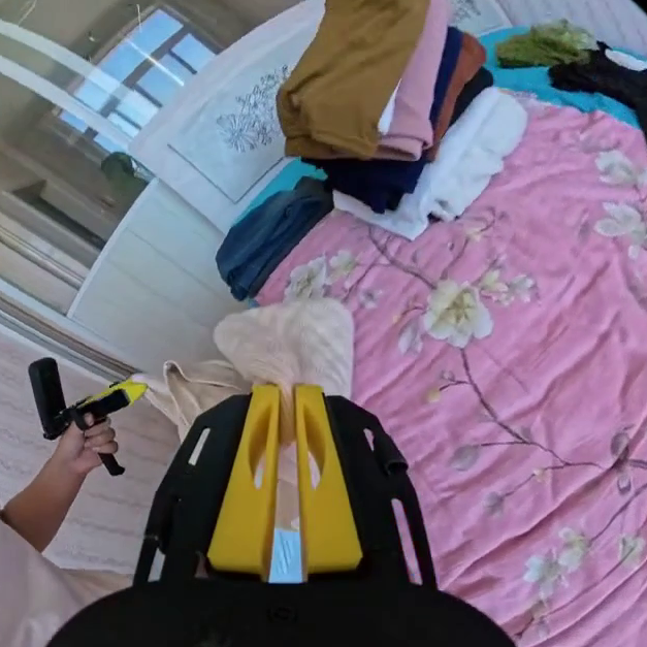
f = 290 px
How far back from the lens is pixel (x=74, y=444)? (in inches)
11.8 inches, roughly.
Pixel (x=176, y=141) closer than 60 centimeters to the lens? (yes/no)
no
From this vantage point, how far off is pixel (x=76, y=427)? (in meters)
About 0.302 meters.
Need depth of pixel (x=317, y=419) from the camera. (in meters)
Roughly 0.095 meters from the viewpoint.
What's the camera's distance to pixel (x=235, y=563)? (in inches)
Estimated at 1.8 inches.
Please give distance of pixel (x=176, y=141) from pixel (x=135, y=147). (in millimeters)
It comes to 141 millimeters.
